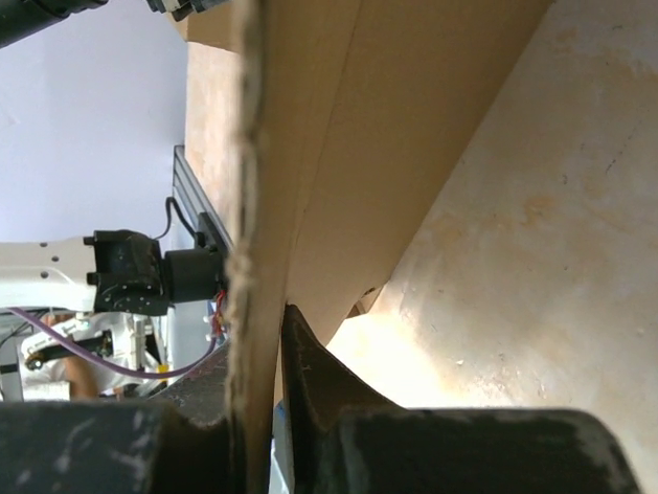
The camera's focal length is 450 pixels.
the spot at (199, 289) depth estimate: 0.508 meters
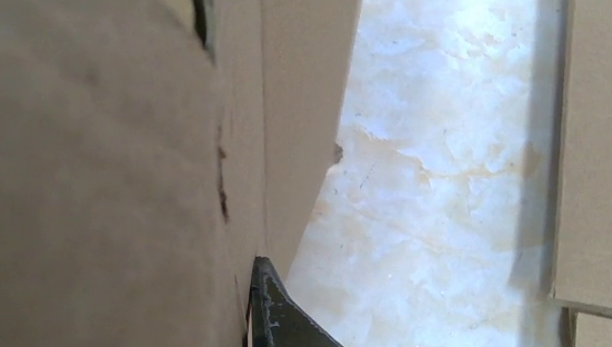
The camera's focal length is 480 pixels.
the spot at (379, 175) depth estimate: 0.270 meters
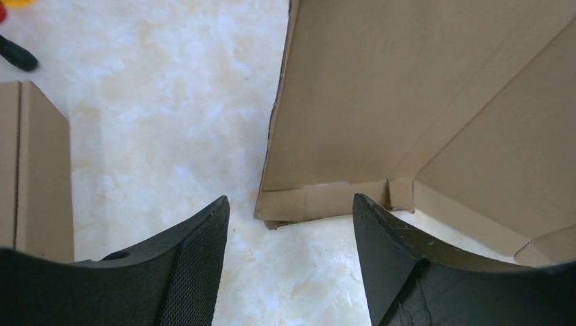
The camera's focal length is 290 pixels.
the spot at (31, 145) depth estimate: 0.200 meters
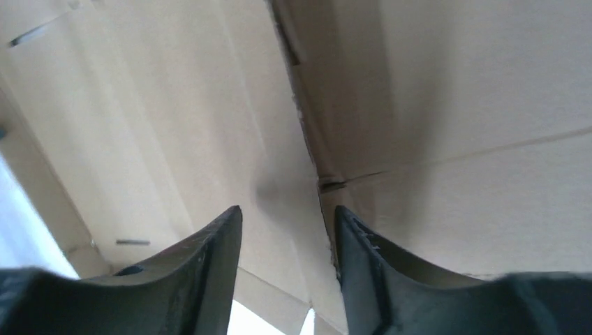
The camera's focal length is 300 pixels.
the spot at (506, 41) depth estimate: 0.104 meters
